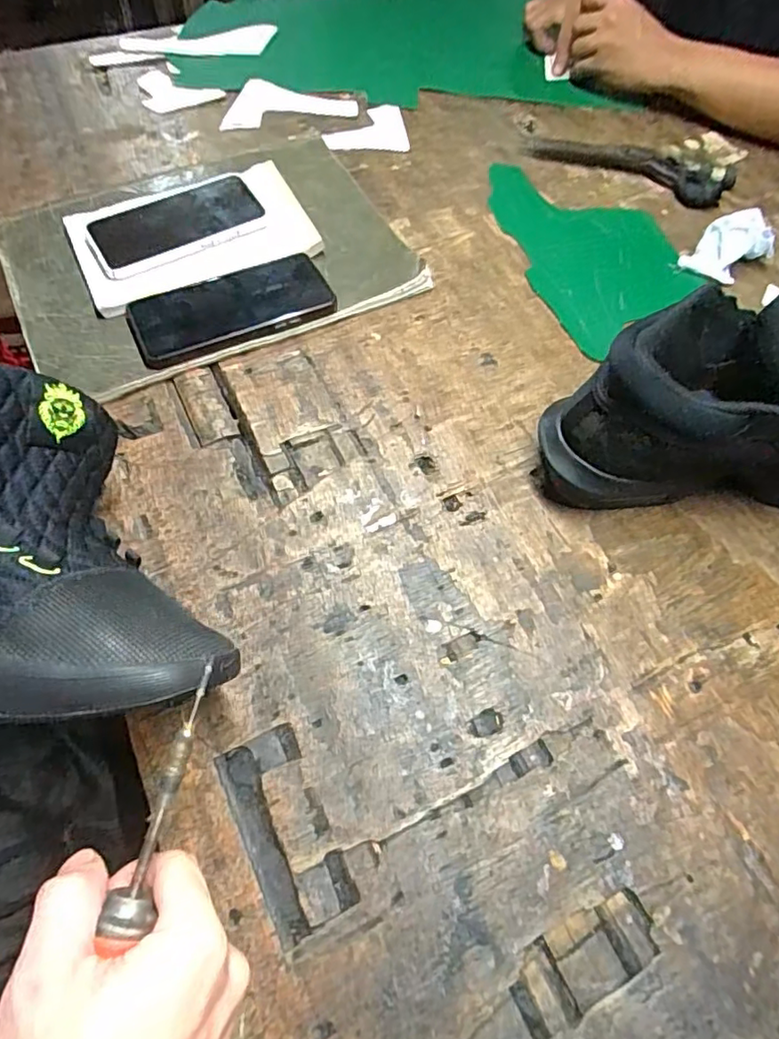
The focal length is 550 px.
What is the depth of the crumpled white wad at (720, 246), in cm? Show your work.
Edges: (679, 267), (761, 210)
Actual size across the view ≈ 9.9 cm
Size in the image = √((761 − 679)² + (267 − 210)²) = 100 px
Depth = focal length × actual size ÷ size in the image = 550 × 9.9 ÷ 100 = 54.5 cm
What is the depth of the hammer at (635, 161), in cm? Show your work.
Edges: (525, 146), (728, 191)
Actual size across the view ≈ 23.7 cm
Size in the image = √((728 − 525)² + (191 − 146)²) = 208 px
Depth = focal length × actual size ÷ size in the image = 550 × 23.7 ÷ 208 = 62.7 cm
